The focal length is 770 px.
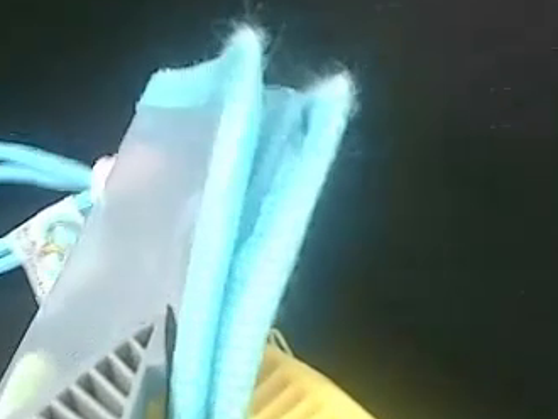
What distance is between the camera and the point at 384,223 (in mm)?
299

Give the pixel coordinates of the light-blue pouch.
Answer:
(232, 227)

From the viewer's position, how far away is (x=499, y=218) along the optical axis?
0.30m

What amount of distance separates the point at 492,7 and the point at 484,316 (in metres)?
0.15

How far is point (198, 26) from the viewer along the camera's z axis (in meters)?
0.35

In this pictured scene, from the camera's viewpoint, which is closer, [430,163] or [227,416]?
[227,416]

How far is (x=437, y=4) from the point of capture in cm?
35.3

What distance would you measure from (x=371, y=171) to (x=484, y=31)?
8.9cm

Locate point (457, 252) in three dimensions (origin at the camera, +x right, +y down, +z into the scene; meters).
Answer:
(0.068, 0.016, 0.293)

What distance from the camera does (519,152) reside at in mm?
313

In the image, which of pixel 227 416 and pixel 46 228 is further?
pixel 46 228

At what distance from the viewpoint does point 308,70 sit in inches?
13.22

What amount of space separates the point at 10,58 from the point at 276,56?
119 mm

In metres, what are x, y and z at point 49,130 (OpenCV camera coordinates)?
(-0.097, -0.033, 0.324)

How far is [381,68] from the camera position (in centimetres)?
33.6

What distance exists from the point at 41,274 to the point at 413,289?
0.14 meters

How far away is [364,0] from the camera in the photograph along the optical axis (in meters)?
0.35
